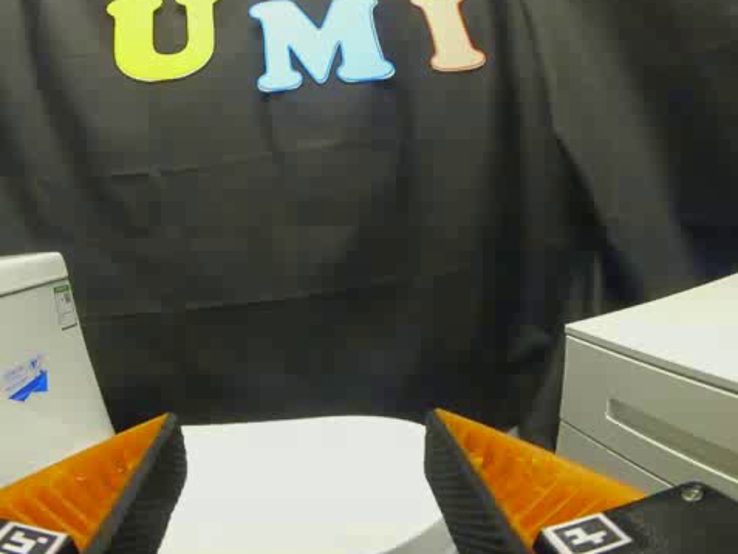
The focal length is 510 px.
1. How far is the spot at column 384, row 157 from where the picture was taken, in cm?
121.3 cm
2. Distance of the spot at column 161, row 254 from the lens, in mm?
1100 mm
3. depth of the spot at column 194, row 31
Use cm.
107.8 cm
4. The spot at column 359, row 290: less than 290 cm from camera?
Yes
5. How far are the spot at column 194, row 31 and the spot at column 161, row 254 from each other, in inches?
25.7 in
